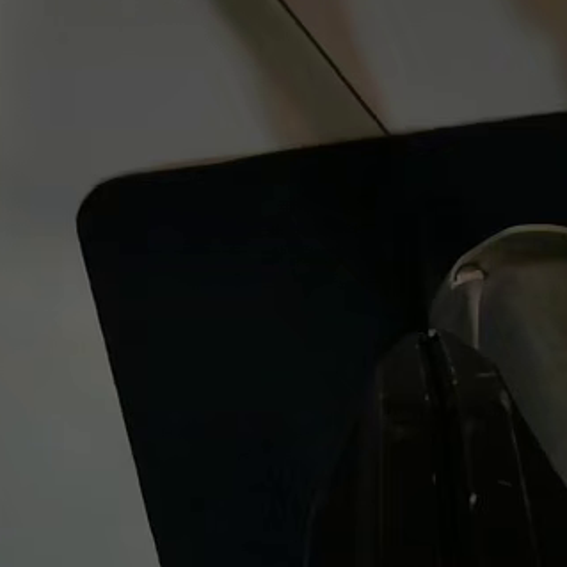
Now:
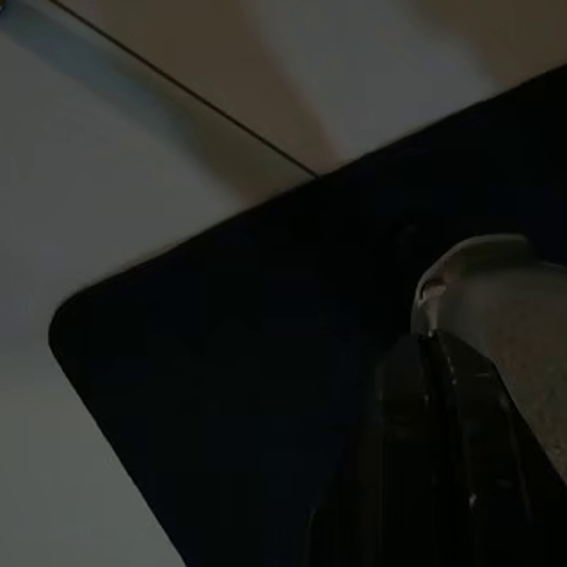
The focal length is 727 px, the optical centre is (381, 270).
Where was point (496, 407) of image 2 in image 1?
on the gripper
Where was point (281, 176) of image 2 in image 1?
[353, 125]
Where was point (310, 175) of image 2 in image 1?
[381, 131]
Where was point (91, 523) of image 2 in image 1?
[59, 412]
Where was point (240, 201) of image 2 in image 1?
[305, 137]
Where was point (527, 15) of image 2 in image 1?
out of view
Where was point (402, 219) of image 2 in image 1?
[454, 202]
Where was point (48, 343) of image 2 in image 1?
[75, 223]
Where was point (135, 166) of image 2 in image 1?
[215, 72]
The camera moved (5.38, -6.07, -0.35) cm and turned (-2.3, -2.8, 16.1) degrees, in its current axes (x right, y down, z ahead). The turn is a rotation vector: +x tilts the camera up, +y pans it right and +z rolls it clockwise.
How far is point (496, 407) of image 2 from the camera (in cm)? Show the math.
Match in image 1: it moves with the camera, so can't triangulate
Estimated depth ≈ 8.4 cm
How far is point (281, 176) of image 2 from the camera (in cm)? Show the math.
Match in image 1: (353, 125)
Lens distortion: small
Without the rotation = (353, 125) rotated by (2.3, 2.8, -16.1) degrees = (345, 104)
Parallax in y = 104 - 176 = -72 px
Pixels from centre = 104 - 270 = -166 px
Depth = (focal length * move down - pixels from centre * move ahead) / parallax = (727 * (-6.07) - (-166) * (-0.35)) / (-72) = (-4412.89 - 58.1) / (-72) = -4470.99 / (-72) = 62.1 cm
